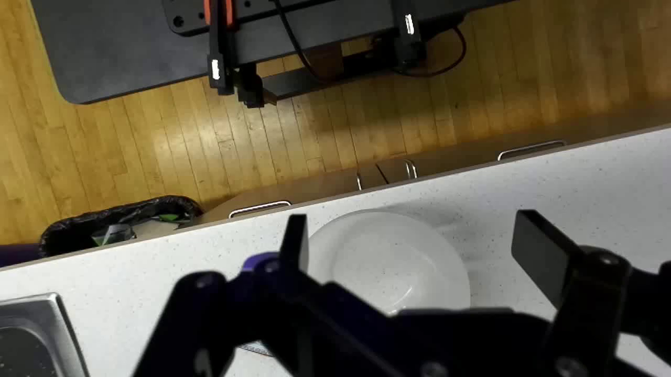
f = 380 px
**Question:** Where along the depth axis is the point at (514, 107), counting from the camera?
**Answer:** 1291 millimeters

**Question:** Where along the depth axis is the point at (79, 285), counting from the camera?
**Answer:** 521 millimeters

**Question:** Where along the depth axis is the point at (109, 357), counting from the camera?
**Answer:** 532 millimeters

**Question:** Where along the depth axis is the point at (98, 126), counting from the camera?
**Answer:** 1382 millimeters

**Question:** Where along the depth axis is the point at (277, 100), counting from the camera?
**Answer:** 1302 millimeters

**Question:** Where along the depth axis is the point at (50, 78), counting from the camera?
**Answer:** 1367 millimeters

